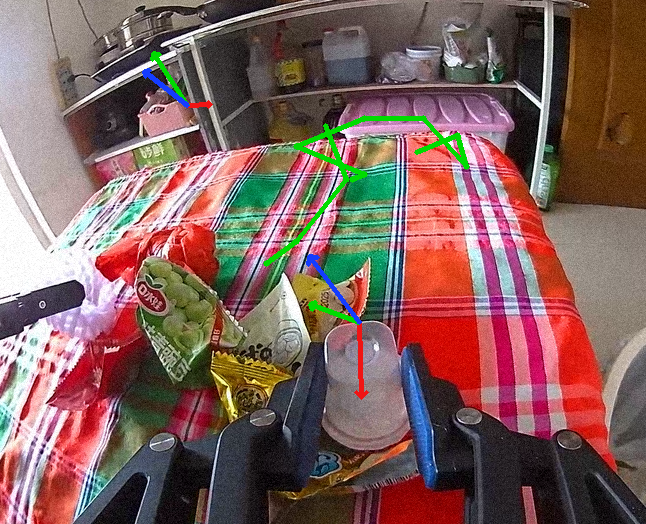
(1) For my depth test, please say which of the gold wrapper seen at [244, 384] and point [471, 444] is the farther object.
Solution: the gold wrapper seen at [244, 384]
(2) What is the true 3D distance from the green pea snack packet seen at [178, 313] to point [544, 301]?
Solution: 19.3 centimeters
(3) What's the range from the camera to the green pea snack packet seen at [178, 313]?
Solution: 14.3 centimeters
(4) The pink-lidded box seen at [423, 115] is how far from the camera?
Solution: 91.1 centimeters
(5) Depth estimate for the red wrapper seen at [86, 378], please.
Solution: 17.2 centimeters
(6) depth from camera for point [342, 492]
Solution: 11.5 centimeters
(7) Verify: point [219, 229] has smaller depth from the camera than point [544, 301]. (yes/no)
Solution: no
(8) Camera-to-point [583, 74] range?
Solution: 66.0 centimeters
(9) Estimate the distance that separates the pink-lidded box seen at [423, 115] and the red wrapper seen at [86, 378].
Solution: 101.1 centimeters
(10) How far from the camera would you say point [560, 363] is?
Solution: 13.0 centimeters
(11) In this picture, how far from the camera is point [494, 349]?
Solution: 14.7 centimeters
